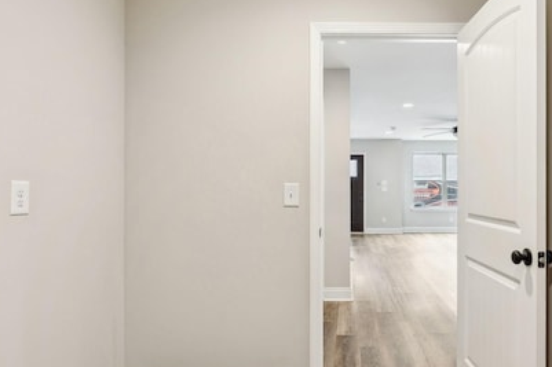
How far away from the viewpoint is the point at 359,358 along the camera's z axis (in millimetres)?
3200

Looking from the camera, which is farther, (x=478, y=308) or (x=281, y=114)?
(x=281, y=114)

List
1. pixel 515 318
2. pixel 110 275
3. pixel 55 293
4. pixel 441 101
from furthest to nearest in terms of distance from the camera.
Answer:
pixel 441 101
pixel 110 275
pixel 55 293
pixel 515 318

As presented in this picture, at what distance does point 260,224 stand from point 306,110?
0.70 meters

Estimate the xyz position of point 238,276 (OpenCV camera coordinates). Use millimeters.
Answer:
(-205, 535, 2629)

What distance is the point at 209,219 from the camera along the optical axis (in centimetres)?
265

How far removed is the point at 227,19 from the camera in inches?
104

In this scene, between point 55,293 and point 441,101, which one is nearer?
point 55,293

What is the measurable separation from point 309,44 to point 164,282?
5.21 ft

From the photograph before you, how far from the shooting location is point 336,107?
4.97m

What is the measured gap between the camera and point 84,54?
2.31m

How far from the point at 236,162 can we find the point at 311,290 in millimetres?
844

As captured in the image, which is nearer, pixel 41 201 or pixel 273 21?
pixel 41 201

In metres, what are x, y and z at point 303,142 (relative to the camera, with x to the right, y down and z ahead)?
(0.16, -0.23, 2.58)

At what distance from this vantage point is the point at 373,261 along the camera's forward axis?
7.55 m

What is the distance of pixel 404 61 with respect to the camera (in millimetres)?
4513

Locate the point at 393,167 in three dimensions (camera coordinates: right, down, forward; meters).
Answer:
(3.17, -0.45, 12.07)

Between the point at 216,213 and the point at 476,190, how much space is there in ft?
4.63

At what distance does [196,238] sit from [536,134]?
183 cm

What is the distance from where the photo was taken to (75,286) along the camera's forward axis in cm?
224

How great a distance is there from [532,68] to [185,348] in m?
2.26

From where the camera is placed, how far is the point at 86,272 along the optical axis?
2331 millimetres

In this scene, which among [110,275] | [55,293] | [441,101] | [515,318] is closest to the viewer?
[515,318]
